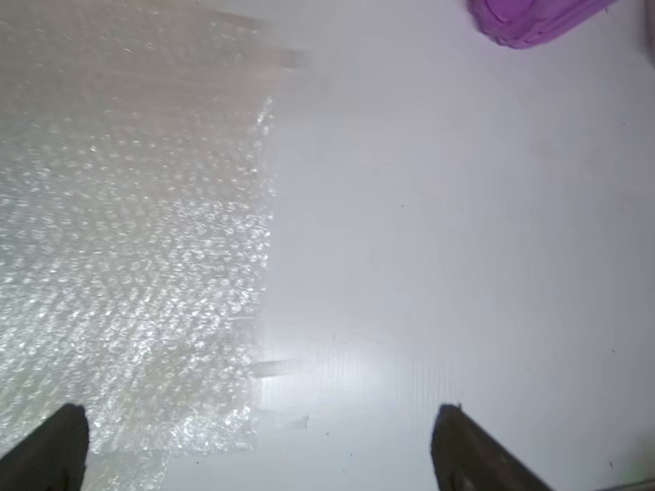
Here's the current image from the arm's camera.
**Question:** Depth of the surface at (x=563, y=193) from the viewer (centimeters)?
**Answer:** 41.8 centimeters

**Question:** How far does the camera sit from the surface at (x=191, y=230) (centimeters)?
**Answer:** 25.8 centimeters

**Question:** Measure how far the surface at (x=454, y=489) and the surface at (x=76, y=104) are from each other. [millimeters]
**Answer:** 273 millimeters

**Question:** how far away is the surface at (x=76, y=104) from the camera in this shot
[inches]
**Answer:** 8.2 inches

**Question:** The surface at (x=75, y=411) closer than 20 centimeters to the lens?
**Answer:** Yes

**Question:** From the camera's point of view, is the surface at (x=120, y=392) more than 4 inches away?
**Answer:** Yes

